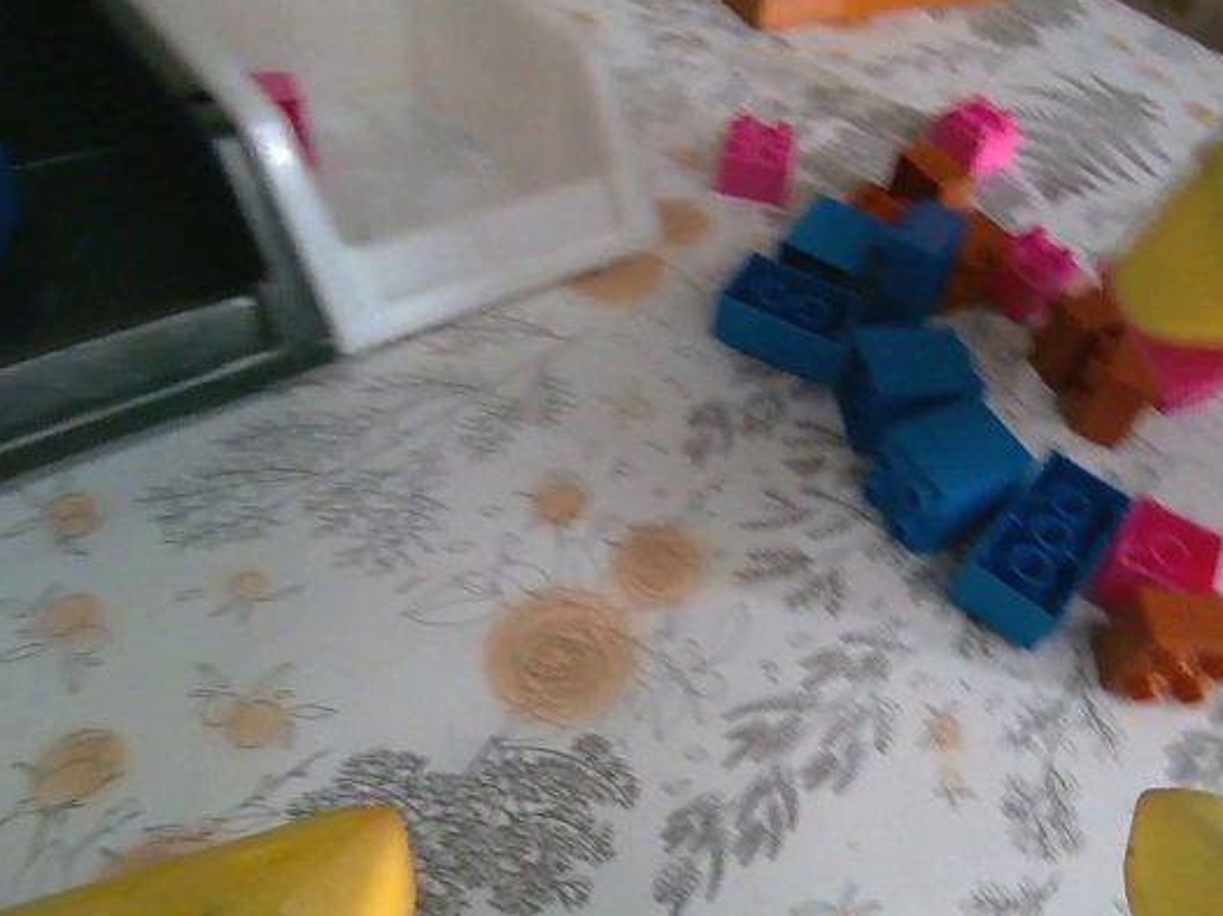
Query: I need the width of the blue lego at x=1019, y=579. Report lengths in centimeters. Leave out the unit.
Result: 3.2
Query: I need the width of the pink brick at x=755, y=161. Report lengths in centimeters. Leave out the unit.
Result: 3.2
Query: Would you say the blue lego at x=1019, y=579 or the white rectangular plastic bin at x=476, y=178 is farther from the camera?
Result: white rectangular plastic bin
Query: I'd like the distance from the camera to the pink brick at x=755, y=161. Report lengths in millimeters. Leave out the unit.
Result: 388
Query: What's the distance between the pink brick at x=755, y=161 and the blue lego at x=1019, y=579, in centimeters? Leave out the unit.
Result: 22.0
